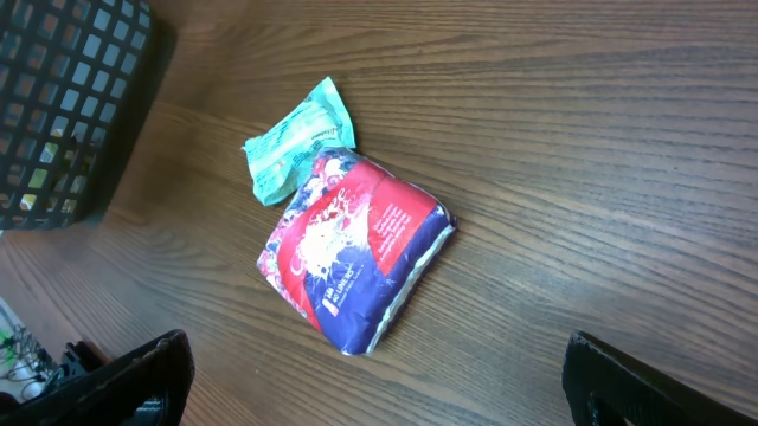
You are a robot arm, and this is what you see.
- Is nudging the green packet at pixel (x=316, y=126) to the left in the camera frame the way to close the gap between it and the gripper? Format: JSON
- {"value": "no"}
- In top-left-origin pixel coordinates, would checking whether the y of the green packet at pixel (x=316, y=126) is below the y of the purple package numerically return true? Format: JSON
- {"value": "yes"}
